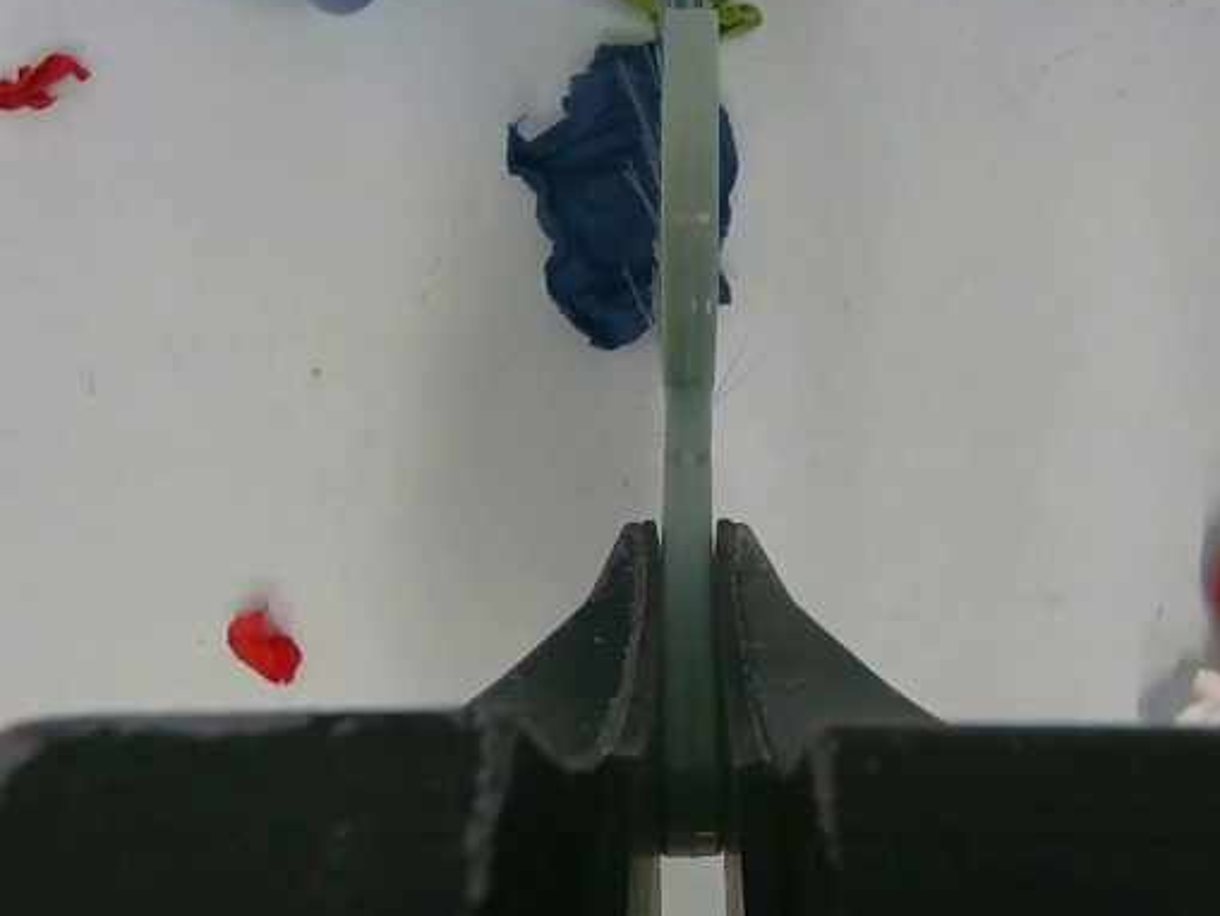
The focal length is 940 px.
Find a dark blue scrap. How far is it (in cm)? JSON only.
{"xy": [590, 212], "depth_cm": 39.0}
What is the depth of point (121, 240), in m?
0.414
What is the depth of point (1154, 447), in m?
0.373
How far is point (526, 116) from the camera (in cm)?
40.1
